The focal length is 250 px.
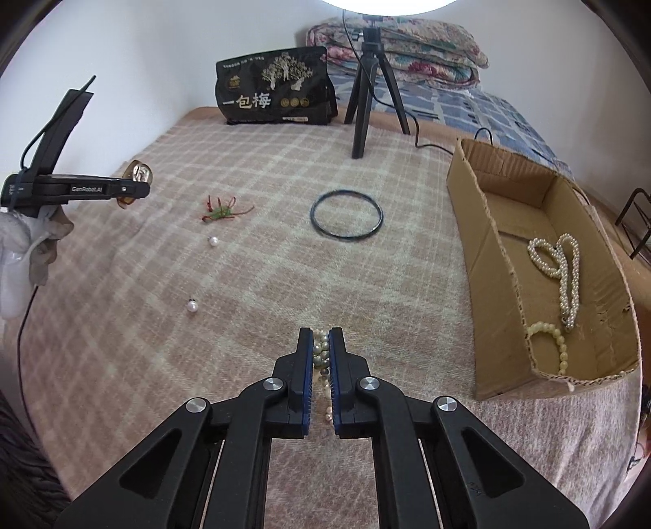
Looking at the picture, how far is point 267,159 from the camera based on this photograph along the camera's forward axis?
1.025ft

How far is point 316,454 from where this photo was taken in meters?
0.118

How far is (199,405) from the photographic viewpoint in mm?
64

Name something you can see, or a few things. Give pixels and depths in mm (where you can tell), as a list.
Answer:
- black snack bag (274, 92): 358 mm
- bead bracelet (549, 330)
- pearl necklace (563, 265)
- cardboard box (494, 260): 130 mm
- dark bangle (346, 215)
- tripod (363, 89): 270 mm

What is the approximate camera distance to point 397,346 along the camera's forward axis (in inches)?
6.11

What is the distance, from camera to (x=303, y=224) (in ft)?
0.758

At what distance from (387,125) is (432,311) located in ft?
1.177

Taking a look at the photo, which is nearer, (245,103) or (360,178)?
(360,178)

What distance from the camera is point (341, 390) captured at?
0.076 metres

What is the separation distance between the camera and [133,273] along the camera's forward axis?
0.675ft

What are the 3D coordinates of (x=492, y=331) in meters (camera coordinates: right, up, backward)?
(0.105, -0.037, -0.123)

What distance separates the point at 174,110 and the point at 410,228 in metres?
0.630

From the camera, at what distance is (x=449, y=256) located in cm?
19.7

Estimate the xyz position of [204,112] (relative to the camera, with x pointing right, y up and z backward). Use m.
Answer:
(-0.292, 0.398, -0.491)

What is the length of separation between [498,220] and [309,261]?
0.684 feet

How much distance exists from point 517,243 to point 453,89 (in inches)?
36.52

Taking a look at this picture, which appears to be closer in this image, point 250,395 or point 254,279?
point 250,395

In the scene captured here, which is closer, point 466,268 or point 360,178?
point 466,268
